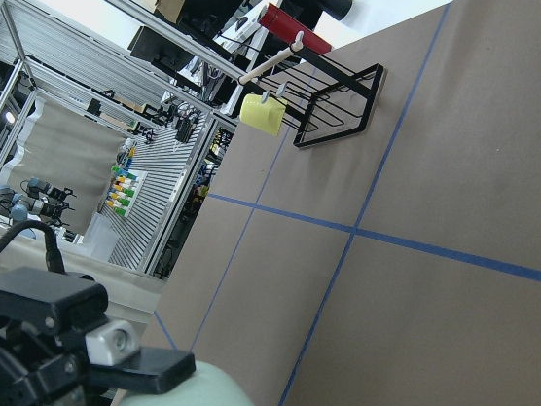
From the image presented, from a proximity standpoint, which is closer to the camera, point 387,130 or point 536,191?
point 536,191

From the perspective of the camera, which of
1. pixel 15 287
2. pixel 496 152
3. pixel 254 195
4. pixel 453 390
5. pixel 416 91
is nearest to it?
pixel 15 287

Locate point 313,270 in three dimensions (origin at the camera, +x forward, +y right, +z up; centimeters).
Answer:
(74.6, 7.2, -11.1)

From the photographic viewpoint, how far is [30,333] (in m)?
0.213

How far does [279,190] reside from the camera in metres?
0.979

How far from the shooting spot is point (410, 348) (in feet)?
1.700

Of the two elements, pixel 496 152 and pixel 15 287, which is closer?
pixel 15 287

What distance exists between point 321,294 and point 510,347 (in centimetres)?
31.4

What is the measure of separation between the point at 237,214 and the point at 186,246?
1.091 feet

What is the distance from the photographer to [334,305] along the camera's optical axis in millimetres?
664

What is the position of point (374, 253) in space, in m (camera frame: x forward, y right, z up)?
(0.636, 0.145, -0.071)

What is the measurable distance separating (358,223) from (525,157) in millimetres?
259

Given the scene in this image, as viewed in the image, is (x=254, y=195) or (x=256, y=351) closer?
(x=256, y=351)

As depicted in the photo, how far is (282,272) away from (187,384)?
26.42 inches

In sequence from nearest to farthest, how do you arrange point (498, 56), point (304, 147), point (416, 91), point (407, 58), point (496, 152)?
point (496, 152)
point (498, 56)
point (416, 91)
point (407, 58)
point (304, 147)

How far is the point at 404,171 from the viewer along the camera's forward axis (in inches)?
25.75

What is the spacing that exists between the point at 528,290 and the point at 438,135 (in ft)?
0.858

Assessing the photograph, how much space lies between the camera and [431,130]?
25.15 inches

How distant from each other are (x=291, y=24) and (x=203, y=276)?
2.419 ft

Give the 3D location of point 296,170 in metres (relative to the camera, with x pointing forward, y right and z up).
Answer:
(0.955, 0.054, 0.068)

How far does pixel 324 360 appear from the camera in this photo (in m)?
0.631

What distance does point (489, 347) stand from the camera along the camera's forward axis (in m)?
0.439

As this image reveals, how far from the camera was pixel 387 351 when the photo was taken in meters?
0.543
